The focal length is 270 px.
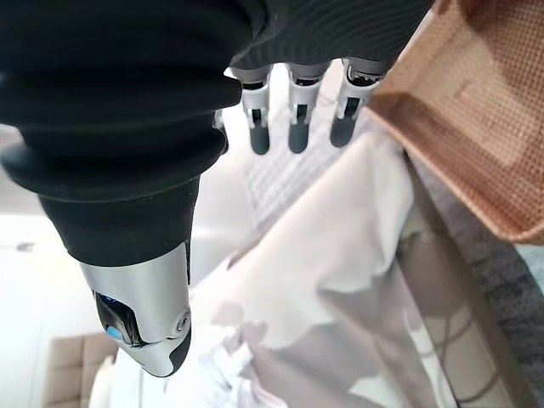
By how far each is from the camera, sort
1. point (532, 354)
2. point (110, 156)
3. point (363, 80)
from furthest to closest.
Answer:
1. point (532, 354)
2. point (363, 80)
3. point (110, 156)

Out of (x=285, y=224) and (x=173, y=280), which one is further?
(x=285, y=224)

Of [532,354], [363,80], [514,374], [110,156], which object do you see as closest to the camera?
[110,156]

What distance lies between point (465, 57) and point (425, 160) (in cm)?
22.4

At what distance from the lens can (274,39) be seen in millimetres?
92

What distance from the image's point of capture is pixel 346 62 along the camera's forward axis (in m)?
0.122

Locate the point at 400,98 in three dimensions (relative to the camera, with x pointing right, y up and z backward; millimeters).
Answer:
(274, 232, -526)

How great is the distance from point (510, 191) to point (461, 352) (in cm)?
23.1

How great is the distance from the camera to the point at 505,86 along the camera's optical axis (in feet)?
1.292

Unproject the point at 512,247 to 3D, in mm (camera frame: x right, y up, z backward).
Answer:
(433, -54, -458)

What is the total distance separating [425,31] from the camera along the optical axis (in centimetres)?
45.5

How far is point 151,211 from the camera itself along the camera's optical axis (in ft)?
0.186

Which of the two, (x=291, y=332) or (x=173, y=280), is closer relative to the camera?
(x=173, y=280)

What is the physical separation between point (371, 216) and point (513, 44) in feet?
1.073

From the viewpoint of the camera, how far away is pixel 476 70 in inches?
16.80

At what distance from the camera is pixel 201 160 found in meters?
0.061

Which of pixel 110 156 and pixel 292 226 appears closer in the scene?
pixel 110 156

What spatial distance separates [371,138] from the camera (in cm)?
48.4

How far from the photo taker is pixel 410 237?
0.406m

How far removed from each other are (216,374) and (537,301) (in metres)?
0.517

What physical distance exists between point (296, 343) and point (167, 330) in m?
0.328

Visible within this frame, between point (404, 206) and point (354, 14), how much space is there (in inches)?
15.00

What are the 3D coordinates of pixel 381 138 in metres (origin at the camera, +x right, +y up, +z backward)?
(0.213, 0.137, -0.474)
